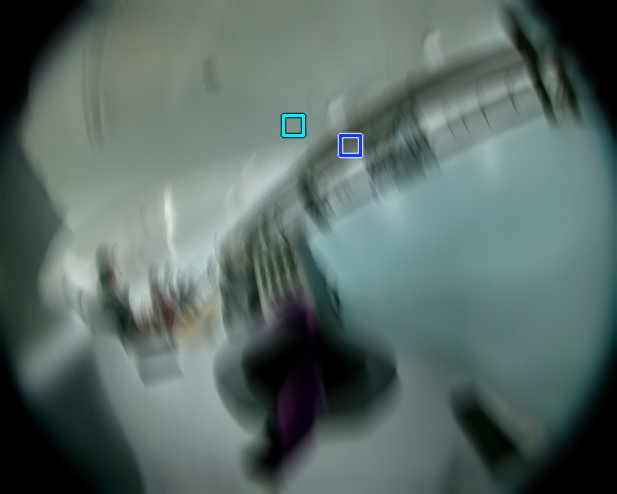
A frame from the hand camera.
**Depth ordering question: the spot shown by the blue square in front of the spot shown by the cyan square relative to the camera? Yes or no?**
Yes

